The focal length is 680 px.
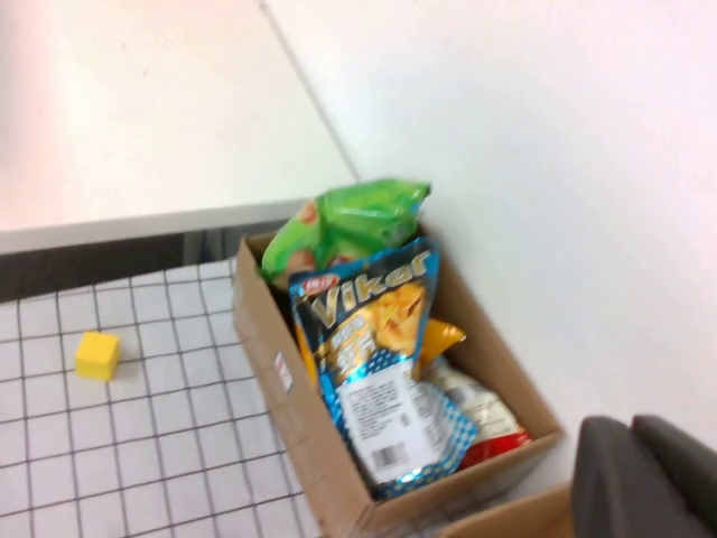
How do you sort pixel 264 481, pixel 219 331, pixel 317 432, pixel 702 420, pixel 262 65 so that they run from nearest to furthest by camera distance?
pixel 702 420, pixel 317 432, pixel 264 481, pixel 219 331, pixel 262 65

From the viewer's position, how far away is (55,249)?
2.701 feet

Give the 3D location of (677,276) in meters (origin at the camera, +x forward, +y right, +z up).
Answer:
(0.497, 0.233, 0.005)

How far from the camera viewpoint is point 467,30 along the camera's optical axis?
0.657m

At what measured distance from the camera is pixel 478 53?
0.650 meters

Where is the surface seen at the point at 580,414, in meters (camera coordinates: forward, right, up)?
(0.619, 0.203, -0.118)

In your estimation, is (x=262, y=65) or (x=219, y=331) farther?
(x=262, y=65)

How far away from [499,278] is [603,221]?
154 millimetres

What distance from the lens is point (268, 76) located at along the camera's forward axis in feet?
3.331

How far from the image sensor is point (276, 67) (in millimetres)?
1034

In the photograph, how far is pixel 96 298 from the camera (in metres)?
0.780

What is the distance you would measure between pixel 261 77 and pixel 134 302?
1.352 feet

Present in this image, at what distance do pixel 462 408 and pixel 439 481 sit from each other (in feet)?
0.343

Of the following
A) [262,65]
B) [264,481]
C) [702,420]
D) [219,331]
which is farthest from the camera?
[262,65]

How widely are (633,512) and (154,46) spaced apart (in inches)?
40.85

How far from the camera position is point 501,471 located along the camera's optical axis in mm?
620

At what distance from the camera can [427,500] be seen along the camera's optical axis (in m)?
0.590

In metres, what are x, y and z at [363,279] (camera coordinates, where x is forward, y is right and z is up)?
(0.624, 0.007, 0.004)

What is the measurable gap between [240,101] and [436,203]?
36.4 centimetres

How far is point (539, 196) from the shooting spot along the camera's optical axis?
61.2 cm

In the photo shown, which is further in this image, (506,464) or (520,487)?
(520,487)

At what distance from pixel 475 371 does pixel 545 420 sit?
100mm

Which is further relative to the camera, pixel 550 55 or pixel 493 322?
pixel 493 322
